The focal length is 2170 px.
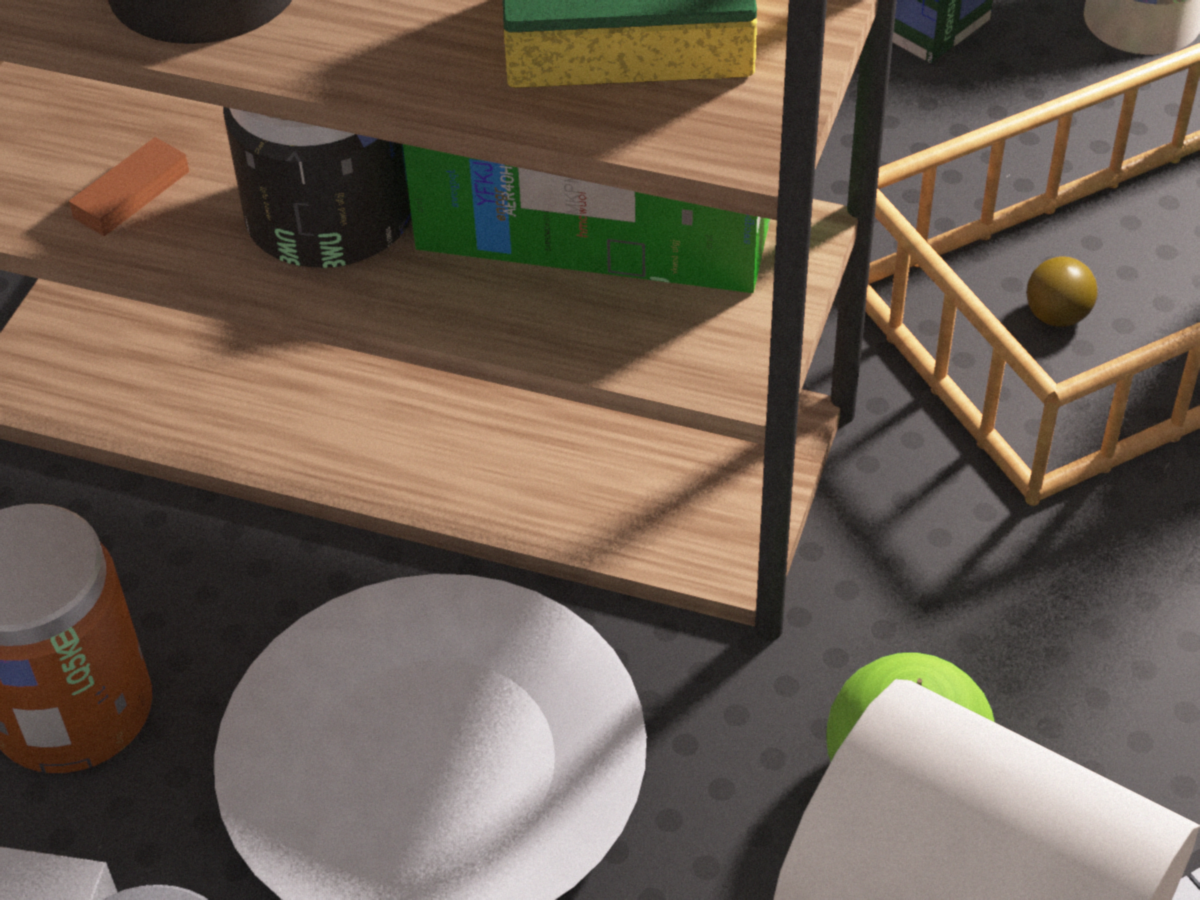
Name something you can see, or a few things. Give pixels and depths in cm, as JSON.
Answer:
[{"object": "ball", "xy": [1061, 291], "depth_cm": 121.6}, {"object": "plate", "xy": [431, 747], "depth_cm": 106.3}]

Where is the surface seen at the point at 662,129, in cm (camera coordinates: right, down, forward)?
(2.6, -13.5, 91.5)

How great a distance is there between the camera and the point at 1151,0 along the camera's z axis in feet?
4.496

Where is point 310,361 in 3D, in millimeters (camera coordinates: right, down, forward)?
(-163, -50, 1222)

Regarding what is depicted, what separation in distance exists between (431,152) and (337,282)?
86mm

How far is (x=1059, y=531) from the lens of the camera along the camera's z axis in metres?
1.147

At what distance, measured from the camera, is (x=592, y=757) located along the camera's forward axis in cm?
104.9

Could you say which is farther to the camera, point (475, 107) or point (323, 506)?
point (323, 506)

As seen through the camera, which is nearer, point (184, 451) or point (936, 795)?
point (936, 795)

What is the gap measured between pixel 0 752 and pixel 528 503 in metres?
0.296

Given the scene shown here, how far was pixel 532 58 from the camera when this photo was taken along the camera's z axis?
36.26 inches

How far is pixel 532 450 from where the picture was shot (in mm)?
1175

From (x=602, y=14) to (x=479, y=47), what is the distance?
0.071 m

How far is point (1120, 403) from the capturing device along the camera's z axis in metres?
1.130

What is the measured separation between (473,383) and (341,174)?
21.8cm

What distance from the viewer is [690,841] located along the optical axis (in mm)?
1030

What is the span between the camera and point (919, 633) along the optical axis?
3.629 feet

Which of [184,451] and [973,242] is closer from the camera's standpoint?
[184,451]
